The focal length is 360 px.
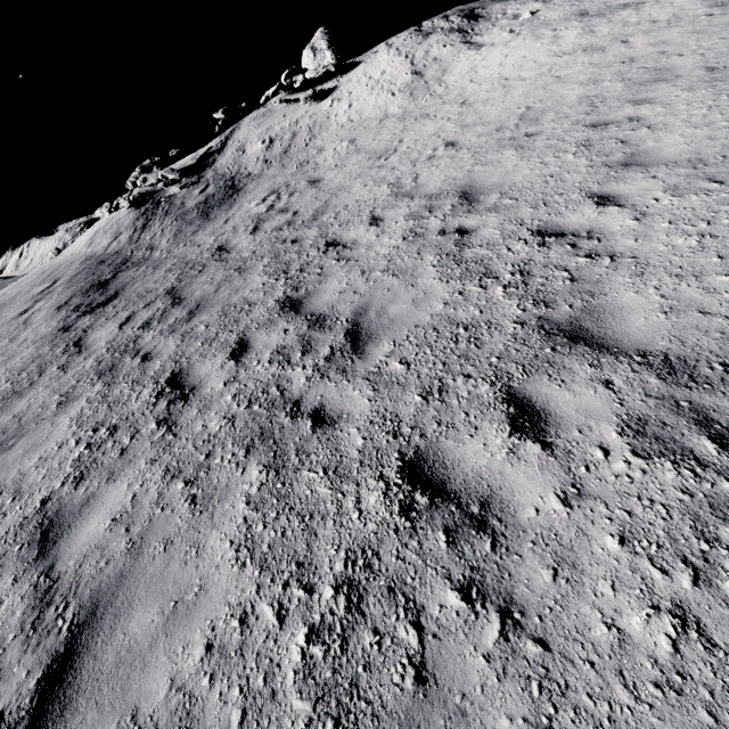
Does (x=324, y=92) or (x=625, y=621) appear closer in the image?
(x=625, y=621)

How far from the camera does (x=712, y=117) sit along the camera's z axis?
5934 mm

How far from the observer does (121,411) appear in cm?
521

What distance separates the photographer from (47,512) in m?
4.09

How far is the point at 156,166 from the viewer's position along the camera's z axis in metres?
17.1

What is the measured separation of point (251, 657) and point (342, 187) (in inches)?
419

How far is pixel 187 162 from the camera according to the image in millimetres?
19562

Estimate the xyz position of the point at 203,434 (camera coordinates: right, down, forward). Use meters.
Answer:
(-1.90, 0.82, 4.29)

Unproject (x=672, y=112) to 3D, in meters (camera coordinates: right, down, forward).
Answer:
(5.56, -4.55, 6.58)

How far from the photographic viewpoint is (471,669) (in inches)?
81.0

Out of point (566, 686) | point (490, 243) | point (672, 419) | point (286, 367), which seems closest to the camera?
point (566, 686)

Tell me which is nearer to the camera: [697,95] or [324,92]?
[697,95]

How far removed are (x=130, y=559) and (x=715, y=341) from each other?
5.47m

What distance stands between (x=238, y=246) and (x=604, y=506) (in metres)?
9.63

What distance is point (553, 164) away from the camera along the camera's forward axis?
6.74m

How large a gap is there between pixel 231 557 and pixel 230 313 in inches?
182

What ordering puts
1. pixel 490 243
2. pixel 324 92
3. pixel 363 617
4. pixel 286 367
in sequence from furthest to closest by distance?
pixel 324 92, pixel 490 243, pixel 286 367, pixel 363 617

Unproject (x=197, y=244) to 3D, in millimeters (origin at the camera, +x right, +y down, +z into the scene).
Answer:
(-5075, -3655, 11086)

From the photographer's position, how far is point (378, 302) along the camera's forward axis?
17.4 feet

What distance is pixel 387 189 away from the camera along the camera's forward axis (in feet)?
29.3

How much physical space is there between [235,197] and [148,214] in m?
4.27

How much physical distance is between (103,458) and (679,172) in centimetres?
864

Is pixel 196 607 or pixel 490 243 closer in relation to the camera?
pixel 196 607
